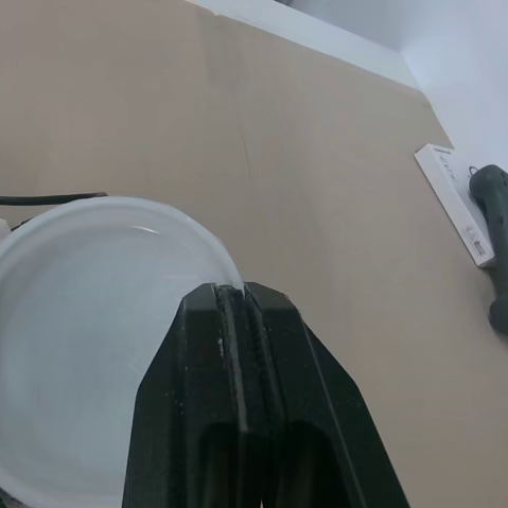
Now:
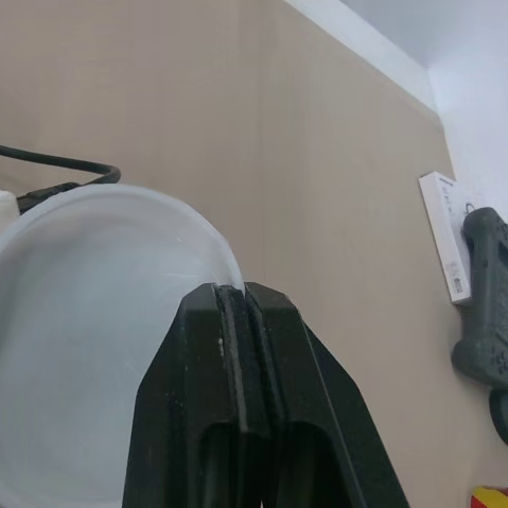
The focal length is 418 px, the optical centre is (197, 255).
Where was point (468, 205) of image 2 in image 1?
[471, 168]
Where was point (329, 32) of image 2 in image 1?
[294, 39]
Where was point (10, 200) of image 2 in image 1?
[1, 224]
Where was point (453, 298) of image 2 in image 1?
[477, 262]
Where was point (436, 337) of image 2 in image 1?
[467, 303]
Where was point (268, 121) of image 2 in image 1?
[250, 129]
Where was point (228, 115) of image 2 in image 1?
[209, 131]
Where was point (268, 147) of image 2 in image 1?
[254, 153]
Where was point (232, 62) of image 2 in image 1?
[205, 84]
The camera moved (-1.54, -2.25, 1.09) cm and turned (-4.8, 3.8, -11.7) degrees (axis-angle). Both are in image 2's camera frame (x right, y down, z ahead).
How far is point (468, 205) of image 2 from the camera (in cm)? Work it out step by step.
Same point in image 1: (471, 168)
Lens distortion: small
With the camera's turn undone = (471, 168) rotated by (4.8, -3.8, 11.7) degrees = (452, 189)
Disparity in x = 452 - 468 = -16 px
Pixels from centre = 452 - 197 = 255 px
Depth = (focal length · move right - pixels from centre · move ahead) / disparity = (418 · (-1.54) - 255 · 1.09) / (-16) = (-643.72 - 277.95) / (-16) = -921.67 / (-16) = 57.6 cm
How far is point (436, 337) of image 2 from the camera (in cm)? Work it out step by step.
Same point in image 1: (467, 303)
Lens distortion: small
With the camera's turn undone = (467, 303) rotated by (4.8, -3.8, 11.7) degrees = (416, 315)
Disparity in y = 315 - 337 = -22 px
Pixels from centre = 315 - 255 = 60 px
Depth = (focal length · move down - pixels from centre · move ahead) / disparity = (418 · (-2.25) - 60 · 1.09) / (-22) = (-940.5 - 65.4) / (-22) = -1005.9 / (-22) = 45.7 cm
